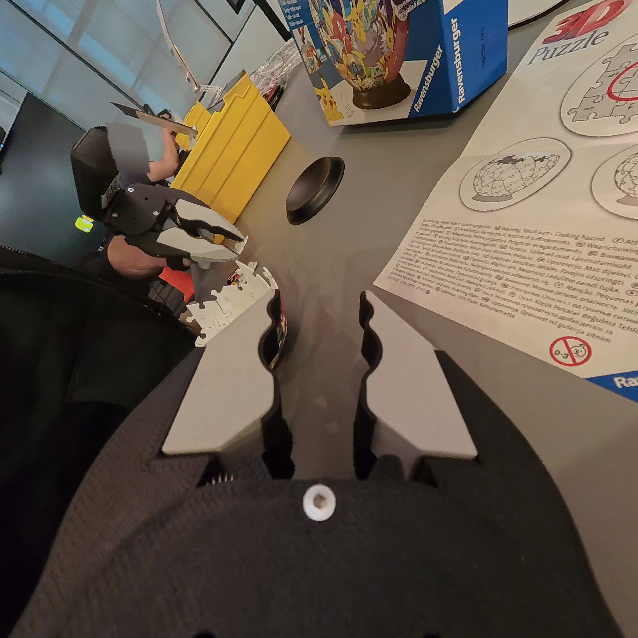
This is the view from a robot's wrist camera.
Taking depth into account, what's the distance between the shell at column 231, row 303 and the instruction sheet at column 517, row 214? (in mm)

About 221 millimeters.

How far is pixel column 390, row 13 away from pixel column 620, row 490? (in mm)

About 274 millimeters.

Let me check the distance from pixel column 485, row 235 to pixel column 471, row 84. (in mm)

About 116 millimeters.

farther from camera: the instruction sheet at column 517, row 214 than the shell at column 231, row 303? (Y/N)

N.

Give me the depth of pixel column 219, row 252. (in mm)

About 336 millimeters.

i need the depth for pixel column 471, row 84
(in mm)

About 179 millimeters.

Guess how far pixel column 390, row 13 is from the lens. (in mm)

About 176 millimeters.

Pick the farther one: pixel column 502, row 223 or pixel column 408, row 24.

Pixel column 408, row 24.

